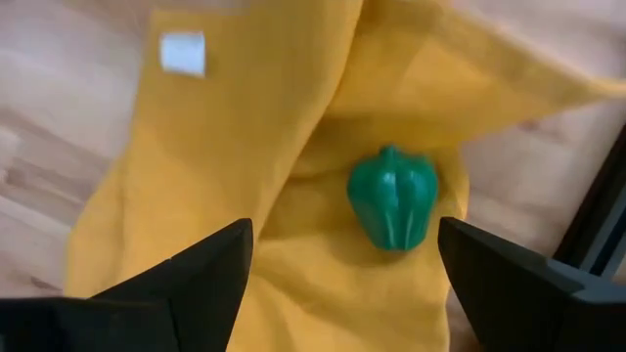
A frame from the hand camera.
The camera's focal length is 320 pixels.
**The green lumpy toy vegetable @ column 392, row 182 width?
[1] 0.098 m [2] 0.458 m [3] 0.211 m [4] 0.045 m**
[4]

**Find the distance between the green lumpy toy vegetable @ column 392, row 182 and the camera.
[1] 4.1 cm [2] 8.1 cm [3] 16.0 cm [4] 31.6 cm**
[3]

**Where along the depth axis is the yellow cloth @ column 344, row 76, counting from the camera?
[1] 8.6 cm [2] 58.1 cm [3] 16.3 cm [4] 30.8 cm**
[3]

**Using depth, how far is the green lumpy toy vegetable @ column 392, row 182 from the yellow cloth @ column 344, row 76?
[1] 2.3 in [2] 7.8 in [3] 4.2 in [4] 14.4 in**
[1]

